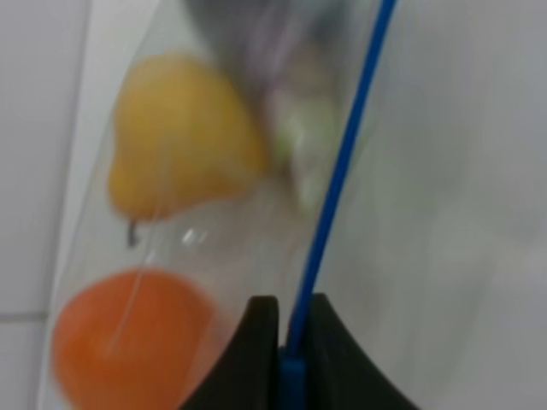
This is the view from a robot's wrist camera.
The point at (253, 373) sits 9cm from the camera.
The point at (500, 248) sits 17cm from the camera.
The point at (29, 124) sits 40cm from the camera.
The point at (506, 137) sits 17cm from the camera.
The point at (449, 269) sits 18cm from the camera.
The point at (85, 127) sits 39cm from the camera.
